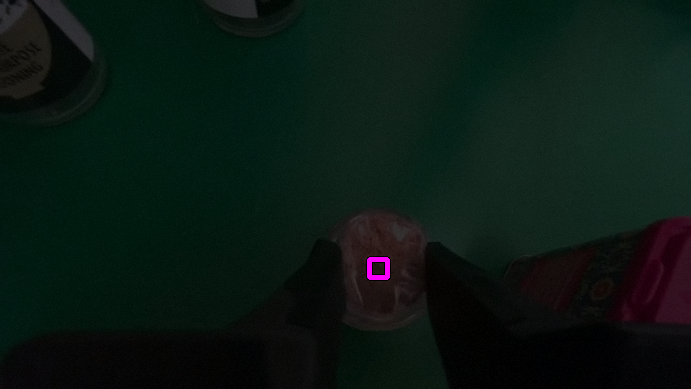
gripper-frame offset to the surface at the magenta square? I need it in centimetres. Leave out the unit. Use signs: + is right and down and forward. -0.2, 0.2, -0.4
